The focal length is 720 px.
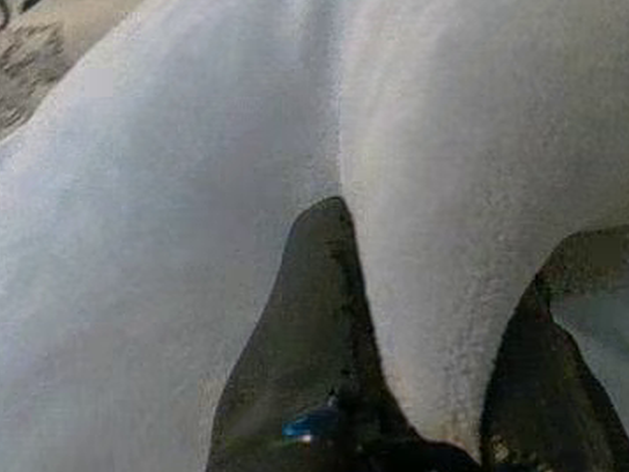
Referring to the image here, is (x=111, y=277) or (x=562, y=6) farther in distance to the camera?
(x=111, y=277)

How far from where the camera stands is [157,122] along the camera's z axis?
0.11 meters

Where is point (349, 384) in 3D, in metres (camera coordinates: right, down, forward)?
(0.003, 0.012, 0.061)

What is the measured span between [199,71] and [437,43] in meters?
0.05

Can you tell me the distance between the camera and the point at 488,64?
65 mm

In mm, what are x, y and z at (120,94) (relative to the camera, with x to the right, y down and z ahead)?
(-32, -24, 117)

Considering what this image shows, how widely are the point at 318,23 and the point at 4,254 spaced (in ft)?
0.20

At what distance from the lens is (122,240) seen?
10.6 cm

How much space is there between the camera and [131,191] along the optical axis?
0.11m

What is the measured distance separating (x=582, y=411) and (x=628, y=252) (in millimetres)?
42

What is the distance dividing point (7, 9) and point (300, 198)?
20.81 inches

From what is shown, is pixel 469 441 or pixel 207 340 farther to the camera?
pixel 207 340

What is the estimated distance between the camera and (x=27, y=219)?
0.11 meters

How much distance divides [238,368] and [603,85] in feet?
0.14

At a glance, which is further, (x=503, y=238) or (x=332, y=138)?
(x=332, y=138)

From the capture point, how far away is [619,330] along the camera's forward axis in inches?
3.94

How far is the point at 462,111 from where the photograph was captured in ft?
0.21

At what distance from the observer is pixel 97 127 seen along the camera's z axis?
0.380 ft

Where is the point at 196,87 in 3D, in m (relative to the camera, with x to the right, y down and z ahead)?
(-0.019, -0.024, 0.112)

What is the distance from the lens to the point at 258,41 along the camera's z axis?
0.11 m

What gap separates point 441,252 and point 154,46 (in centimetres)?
7.6
